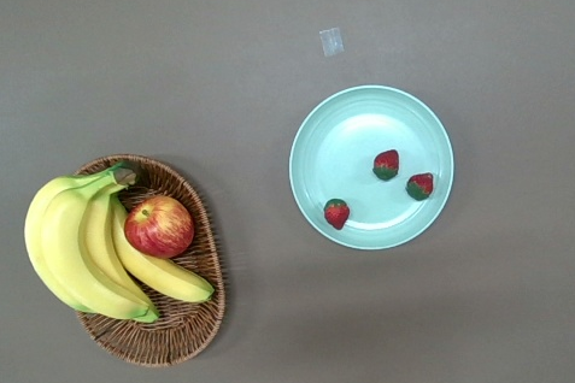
Should I tell someone to clear more table space for the red-yellow apple than for the mint-green plate seen at column 368, row 119? Answer: no
Which way could the red-yellow apple slide in the image and risk hitting the strawberry seen at column 387, row 161, right or left? Answer: right
Between the red-yellow apple and the image centre, which has the larger pixel x-coordinate, the centre or the object? Answer: the centre
A case fits the red-yellow apple snugly. Would there be room to spare if the mint-green plate seen at column 368, row 119 were put in it instead? Answer: no
Hit the strawberry seen at column 387, row 161 from its left side, as seen in the image: would it move toward the picture's middle? Answer: no
